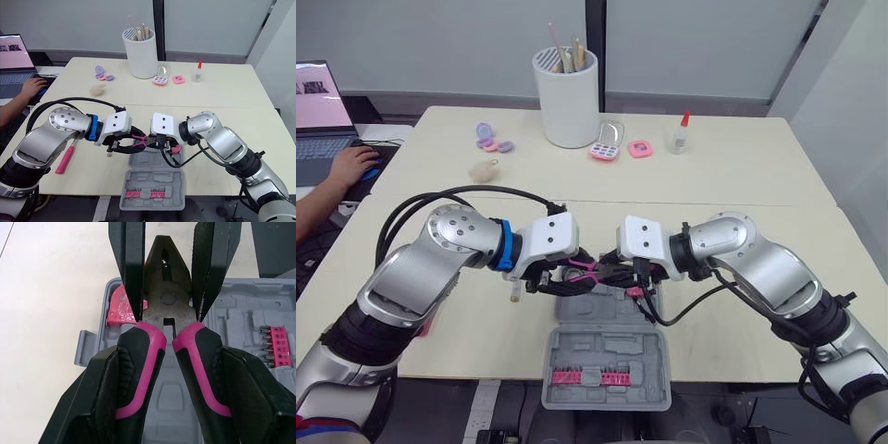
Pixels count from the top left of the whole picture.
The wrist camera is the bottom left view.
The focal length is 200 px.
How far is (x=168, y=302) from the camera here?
0.319 feet

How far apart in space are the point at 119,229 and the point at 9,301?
28.3 centimetres

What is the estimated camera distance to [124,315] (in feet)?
0.78

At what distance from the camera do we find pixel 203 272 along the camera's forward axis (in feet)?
0.28

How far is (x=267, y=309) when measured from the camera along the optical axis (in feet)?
0.79

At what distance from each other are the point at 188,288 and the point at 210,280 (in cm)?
1.9

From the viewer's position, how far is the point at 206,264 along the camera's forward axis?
8.3cm

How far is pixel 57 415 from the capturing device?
0.193 ft

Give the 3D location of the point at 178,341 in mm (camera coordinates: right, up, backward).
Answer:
(13, -4, -89)

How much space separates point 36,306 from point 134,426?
268 mm

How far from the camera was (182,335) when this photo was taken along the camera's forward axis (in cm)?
8.7

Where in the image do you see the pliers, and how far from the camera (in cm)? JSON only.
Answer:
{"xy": [164, 301], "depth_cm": 9.8}

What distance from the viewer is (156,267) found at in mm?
109

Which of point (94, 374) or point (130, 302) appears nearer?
point (94, 374)

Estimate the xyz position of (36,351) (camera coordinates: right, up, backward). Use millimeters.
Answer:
(-141, -24, -256)

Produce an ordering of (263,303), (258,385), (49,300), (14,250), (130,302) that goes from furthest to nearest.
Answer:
(14,250)
(49,300)
(263,303)
(130,302)
(258,385)

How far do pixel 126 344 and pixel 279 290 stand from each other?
0.779 ft

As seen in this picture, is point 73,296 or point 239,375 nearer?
point 239,375
